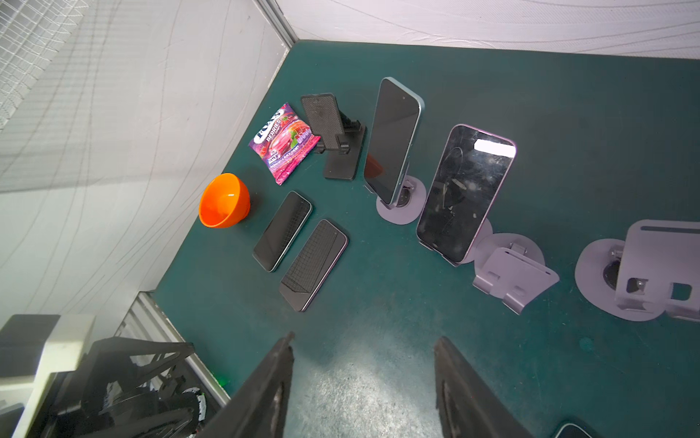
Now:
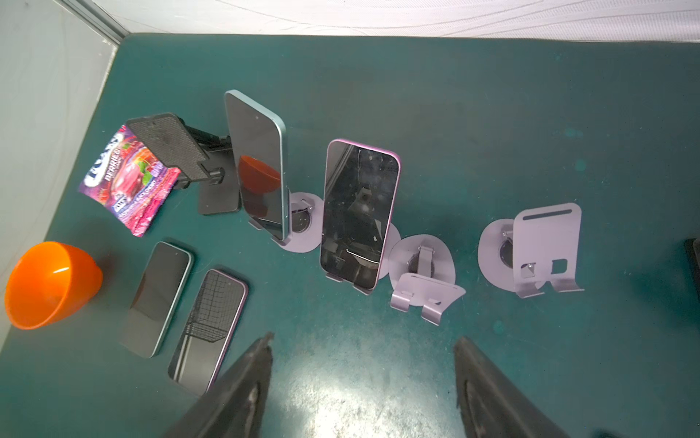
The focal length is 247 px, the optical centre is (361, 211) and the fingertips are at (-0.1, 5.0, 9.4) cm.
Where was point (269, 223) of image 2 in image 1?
[382, 187]
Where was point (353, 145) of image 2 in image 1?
[474, 131]
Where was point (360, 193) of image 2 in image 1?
[470, 172]
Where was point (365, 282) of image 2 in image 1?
[453, 255]
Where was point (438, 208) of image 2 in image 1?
[540, 214]
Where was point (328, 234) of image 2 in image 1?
[430, 206]
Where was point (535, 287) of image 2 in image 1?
[643, 307]
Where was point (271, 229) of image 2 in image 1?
[382, 193]
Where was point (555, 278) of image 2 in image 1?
[672, 304]
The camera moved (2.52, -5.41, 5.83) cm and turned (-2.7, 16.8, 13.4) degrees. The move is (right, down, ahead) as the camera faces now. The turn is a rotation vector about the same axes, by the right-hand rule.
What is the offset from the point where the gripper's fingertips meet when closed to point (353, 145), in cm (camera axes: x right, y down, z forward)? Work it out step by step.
In image 1: (474, 131)
Lens distortion: small
With the camera's turn undone = (474, 131) rotated by (2.7, -16.8, -13.4) degrees = (376, 110)
Parallax in y = 110 − 145 = -35 px
Pixels from centre = 110 − 211 = -101 px
Depth = (focal length × move down − pixels from centre × move ahead) ÷ parallax = (247 × (-5.41) − (-101) × 5.83) ÷ (-35) = (-1336.27 − (-588.83)) ÷ (-35) = -747.44 ÷ (-35) = 21.4 cm
Right of the camera ≈ -0.7 cm
Down from the camera ≈ -5.3 cm
From the fingertips = (right, down, depth) − fingertips = (-0.7, -5.3, 21.4) − (-0.1, 5.0, 9.4) = (-0.6, -10.3, 12.0) cm
Would closing now pinch that exact spot? no
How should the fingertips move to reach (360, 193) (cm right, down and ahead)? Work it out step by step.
In image 1: (470, 172)
Lens distortion: small
With the camera's turn undone = (470, 172) rotated by (2.7, -16.8, -13.4) degrees = (380, 149)
Parallax in y = 149 − 193 = -44 px
Pixels from centre = 149 − 211 = -62 px
Depth = (focal length × move down − pixels from centre × move ahead) ÷ parallax = (247 × (-5.41) − (-62) × 5.83) ÷ (-44) = (-1336.27 − (-361.46)) ÷ (-44) = -974.81 ÷ (-44) = 22.2 cm
Right of the camera = (x − centre x) × depth ÷ focal length = (360 − 361) × 22.2 ÷ 247 = -0.1 cm
Down from the camera = (y − centre y) × depth ÷ focal length = (193 − 211) × 22.2 ÷ 247 = -1.6 cm
From the fingertips = (right, down, depth) − fingertips = (-0.1, -1.6, 22.2) − (-0.1, 5.0, 9.4) = (0.0, -6.6, 12.8) cm
Would closing now pinch that exact spot? no
